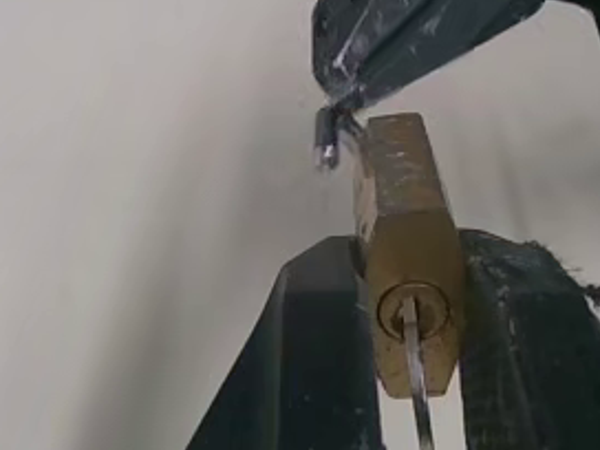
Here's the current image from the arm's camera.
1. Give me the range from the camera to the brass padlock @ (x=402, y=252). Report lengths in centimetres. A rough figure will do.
Roughly 9 cm from the viewpoint.
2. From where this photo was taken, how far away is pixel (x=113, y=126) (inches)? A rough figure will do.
15 in or so.
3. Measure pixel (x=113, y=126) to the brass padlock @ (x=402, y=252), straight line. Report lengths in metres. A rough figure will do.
My estimate is 0.31 m.
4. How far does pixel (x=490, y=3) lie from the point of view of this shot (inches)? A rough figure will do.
The depth is 5 in.
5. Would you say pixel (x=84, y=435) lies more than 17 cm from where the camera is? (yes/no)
Yes.
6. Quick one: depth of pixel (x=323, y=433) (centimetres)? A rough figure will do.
Roughly 7 cm.
